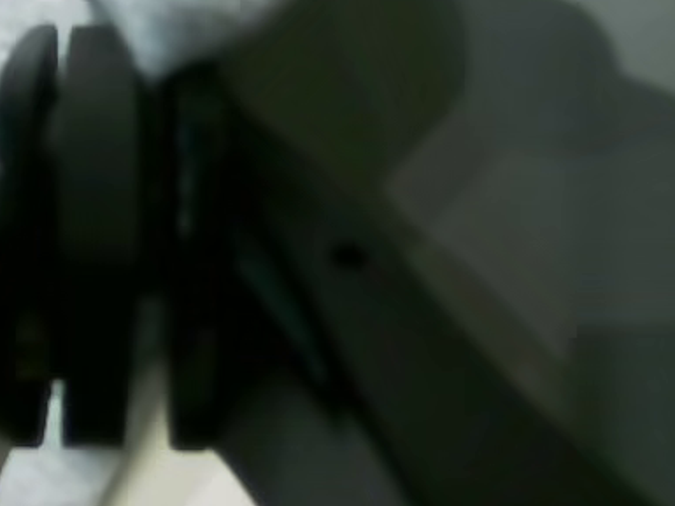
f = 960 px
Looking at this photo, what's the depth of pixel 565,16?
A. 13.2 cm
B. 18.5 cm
A. 13.2 cm
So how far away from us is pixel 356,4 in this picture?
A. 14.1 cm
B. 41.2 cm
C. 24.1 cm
A. 14.1 cm
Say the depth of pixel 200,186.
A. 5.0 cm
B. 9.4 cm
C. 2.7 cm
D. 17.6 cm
B. 9.4 cm
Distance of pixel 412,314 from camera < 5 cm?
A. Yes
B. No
B. No
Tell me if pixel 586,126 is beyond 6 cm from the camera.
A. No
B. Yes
B. Yes
